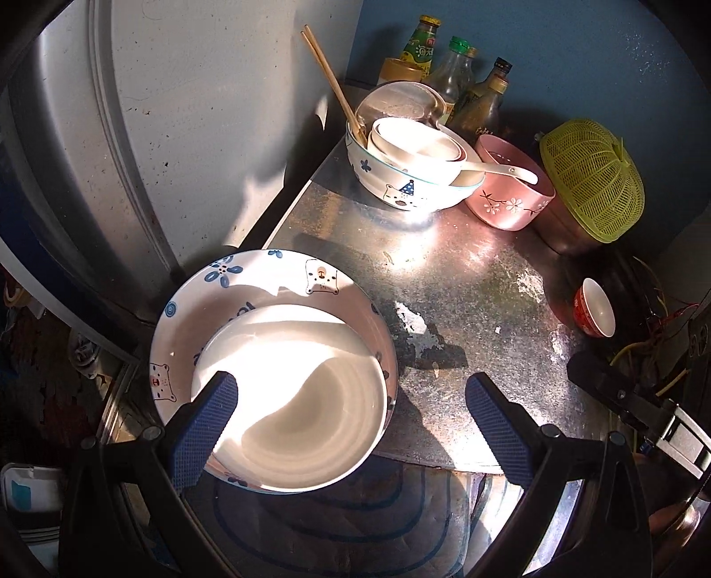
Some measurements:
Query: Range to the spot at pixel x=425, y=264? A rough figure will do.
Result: 33 cm
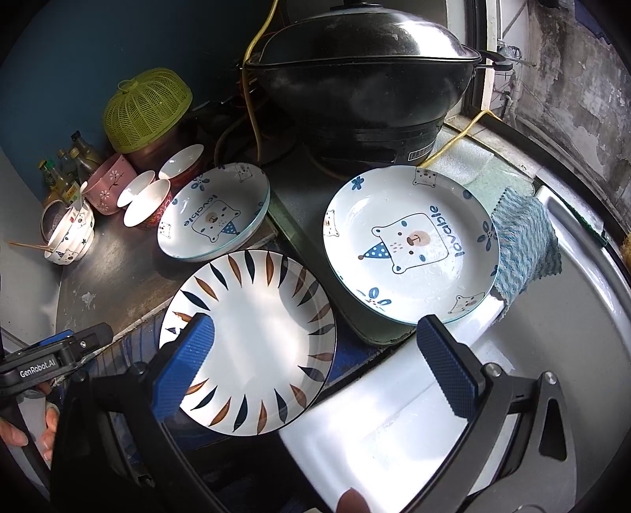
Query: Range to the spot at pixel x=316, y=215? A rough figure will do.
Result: 29 cm
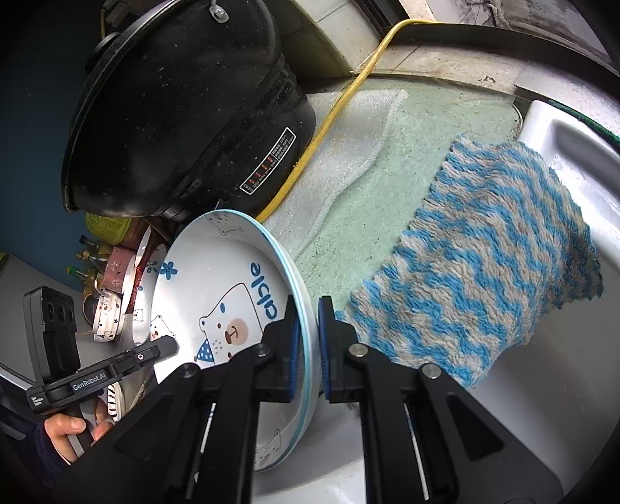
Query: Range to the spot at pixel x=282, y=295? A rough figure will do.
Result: 14 cm
